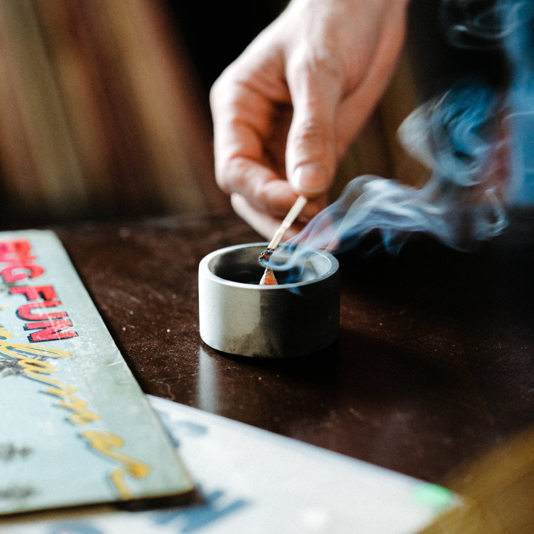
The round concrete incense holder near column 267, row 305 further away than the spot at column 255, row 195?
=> No
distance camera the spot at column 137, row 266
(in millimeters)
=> 588 mm.
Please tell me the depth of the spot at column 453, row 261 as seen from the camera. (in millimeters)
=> Depth: 590 mm.
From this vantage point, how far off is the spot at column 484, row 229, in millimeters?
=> That's 641 mm.
